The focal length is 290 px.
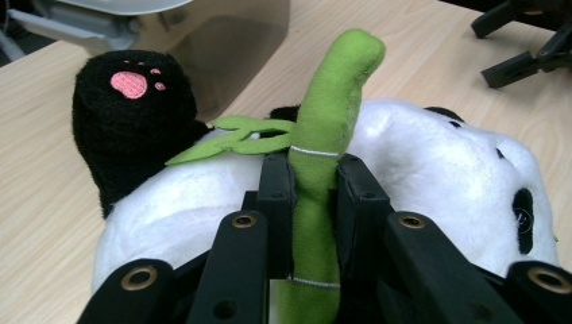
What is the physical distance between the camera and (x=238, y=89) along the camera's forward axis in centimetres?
30.5

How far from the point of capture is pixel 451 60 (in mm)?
337

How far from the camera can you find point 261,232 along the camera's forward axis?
63 millimetres

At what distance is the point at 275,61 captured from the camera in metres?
0.346

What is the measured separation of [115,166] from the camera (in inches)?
3.69

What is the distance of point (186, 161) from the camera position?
0.097 meters

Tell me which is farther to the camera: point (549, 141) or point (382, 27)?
point (382, 27)

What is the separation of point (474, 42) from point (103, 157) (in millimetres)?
417

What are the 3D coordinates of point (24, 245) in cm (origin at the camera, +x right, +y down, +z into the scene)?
(-19.9, 6.3, 22.1)

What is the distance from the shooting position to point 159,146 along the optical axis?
0.097m

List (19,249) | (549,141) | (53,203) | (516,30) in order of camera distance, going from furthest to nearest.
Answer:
(516,30) > (549,141) > (53,203) > (19,249)

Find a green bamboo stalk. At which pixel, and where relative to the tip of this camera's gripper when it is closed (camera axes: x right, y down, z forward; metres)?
(324, 135), offset (0.002, -0.016, -0.024)

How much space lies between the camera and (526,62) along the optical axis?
10.71 inches

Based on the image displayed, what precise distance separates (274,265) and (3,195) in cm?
29.6

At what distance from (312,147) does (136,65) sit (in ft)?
0.212

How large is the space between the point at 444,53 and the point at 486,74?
6.6 centimetres

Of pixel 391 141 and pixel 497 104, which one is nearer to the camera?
pixel 391 141

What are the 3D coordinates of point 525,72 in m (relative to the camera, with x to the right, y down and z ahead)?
(0.229, -0.086, 0.278)
